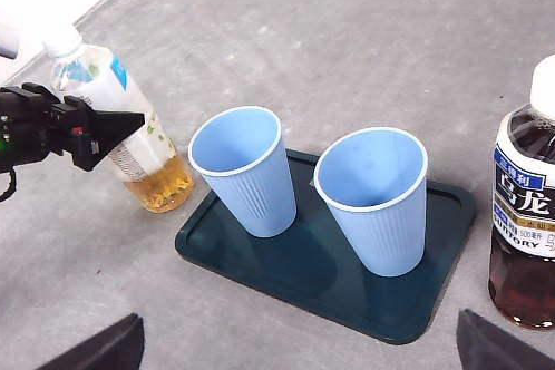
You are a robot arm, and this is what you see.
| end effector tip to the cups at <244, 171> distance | 0.294 m. |
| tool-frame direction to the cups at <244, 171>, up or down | Down. |
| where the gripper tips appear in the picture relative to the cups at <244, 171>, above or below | Below. |
